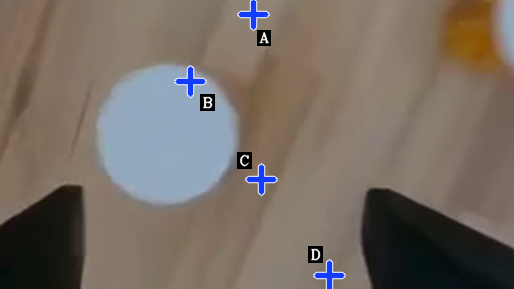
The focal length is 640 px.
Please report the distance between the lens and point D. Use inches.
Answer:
~11.0 inches
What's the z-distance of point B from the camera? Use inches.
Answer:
~7.9 inches
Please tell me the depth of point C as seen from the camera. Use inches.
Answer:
~10.7 inches
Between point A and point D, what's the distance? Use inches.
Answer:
~4.5 inches
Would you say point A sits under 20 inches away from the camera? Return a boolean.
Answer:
true
